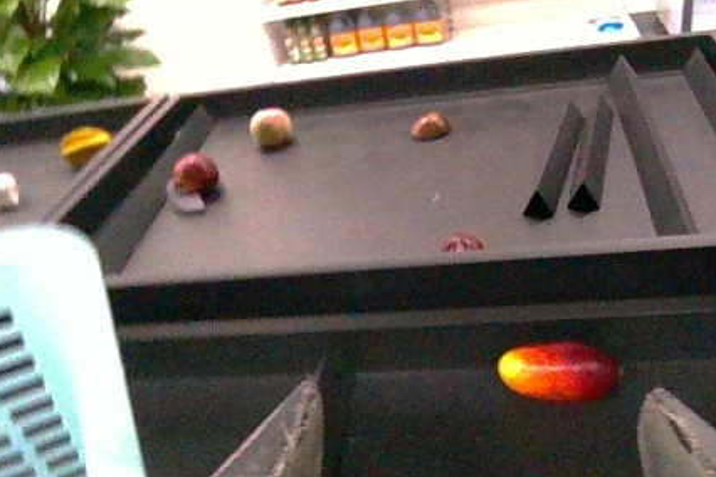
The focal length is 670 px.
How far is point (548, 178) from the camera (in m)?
1.05
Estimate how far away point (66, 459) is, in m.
0.38
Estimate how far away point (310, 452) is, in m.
0.09
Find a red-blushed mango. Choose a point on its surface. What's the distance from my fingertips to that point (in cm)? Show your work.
Where the fingertips would meet: at (474, 410), depth ≈ 10.0 cm
Red-blushed mango: at (557, 372), depth ≈ 68.5 cm
Ahead = object depth - fingertip depth = 68.5 - 10.0 = 58.5 cm
Right of the fingertips ≈ 13.0 cm
Down from the fingertips ≈ 9.2 cm
Straight-line distance = sqrt(ahead^2 + right^2 + down^2) = sqrt(58.5^2 + 13.0^2 + 9.2^2) = 60.6 cm
